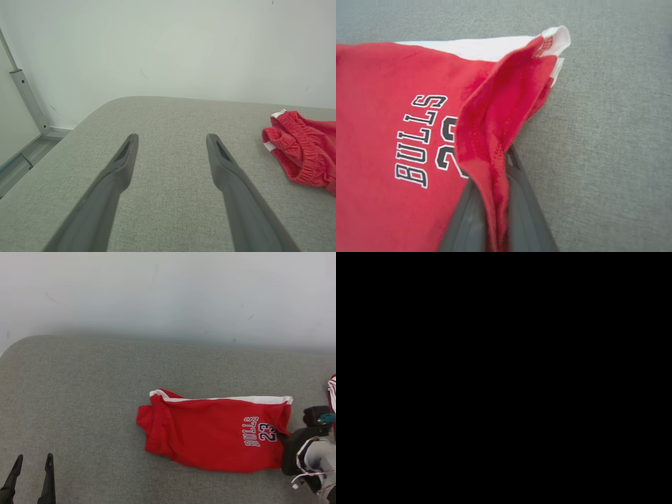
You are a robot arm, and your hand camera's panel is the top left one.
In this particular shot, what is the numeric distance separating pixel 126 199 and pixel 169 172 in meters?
0.065

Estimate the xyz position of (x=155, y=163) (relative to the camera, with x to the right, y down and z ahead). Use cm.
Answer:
(-1.9, 5.5, 25.4)

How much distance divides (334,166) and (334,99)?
20.12 inches

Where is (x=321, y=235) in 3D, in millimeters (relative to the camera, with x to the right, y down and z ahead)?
(156, 113, 166)

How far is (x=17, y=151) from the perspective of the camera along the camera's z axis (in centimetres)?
64.7

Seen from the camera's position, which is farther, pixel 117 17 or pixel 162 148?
pixel 117 17

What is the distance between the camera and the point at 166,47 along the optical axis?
0.534 m

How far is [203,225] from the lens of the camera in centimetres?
18.4

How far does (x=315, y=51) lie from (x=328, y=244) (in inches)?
21.05

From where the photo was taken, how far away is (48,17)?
538 millimetres

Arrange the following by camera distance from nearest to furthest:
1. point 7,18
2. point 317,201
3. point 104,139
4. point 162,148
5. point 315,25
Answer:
point 317,201
point 162,148
point 104,139
point 315,25
point 7,18

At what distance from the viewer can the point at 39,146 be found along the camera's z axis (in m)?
0.767

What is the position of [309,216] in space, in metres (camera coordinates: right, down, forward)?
(0.156, 0.100, 0.181)

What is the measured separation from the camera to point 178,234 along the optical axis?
178 millimetres

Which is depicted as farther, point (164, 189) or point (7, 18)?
point (7, 18)

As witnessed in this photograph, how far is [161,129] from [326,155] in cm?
24.1

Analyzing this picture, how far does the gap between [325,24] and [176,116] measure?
0.493 m

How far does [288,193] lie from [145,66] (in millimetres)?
520

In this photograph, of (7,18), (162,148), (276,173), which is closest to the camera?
(276,173)

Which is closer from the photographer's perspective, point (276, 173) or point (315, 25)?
point (276, 173)

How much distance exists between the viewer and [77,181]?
240 millimetres

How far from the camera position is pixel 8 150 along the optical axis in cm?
61.4

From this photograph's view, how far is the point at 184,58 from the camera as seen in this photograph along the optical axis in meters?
0.542
